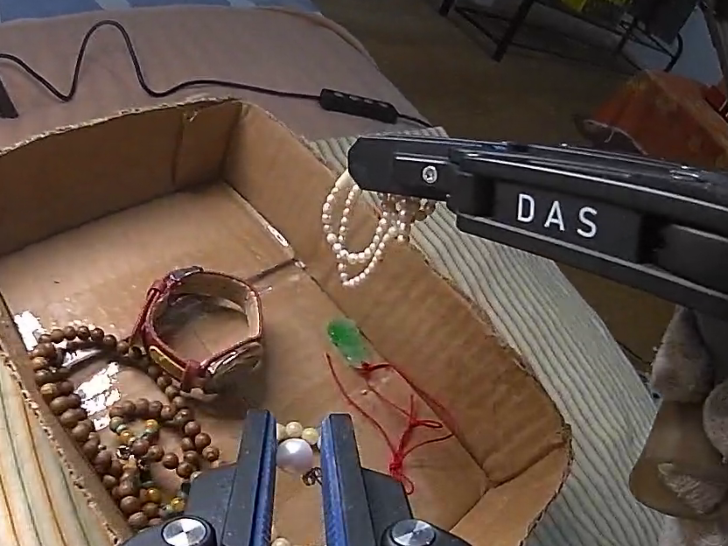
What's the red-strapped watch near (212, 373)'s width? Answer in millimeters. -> 57 millimeters
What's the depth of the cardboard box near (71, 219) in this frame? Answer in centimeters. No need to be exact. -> 27 centimeters
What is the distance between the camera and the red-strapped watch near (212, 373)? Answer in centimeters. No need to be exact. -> 22 centimeters
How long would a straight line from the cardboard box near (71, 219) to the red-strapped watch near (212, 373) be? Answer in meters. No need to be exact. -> 0.12 meters
